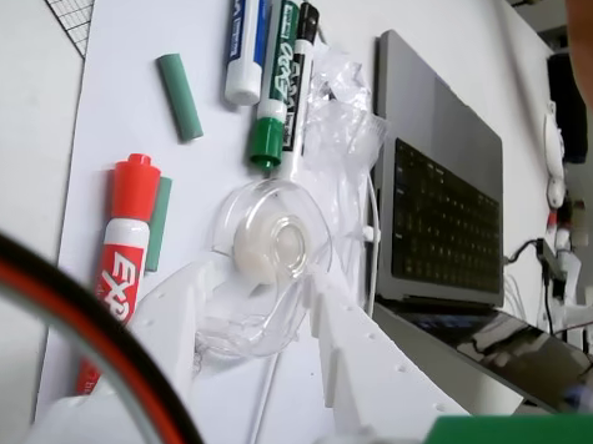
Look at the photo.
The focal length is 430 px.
- Tell me if the tape dispenser near 267,240 is nearer to the camera than 50 centimeters. Return JSON.
- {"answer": true}
- I'd like the distance from the camera to the red marker near 127,257. [centimetres] Return JSON.
- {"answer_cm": 16.8}
- Find the distance between the red marker near 127,257 and the tape dispenser near 267,240. [centimetres] Return JSON.
- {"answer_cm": 7.4}
- Length of the straight line joining pixel 286,333 and pixel 388,69 (centimetres)? Return JSON.
- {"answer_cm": 23.8}
- Quick one: pixel 388,69 nearer the lens than pixel 34,188? Return JSON.
- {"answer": false}
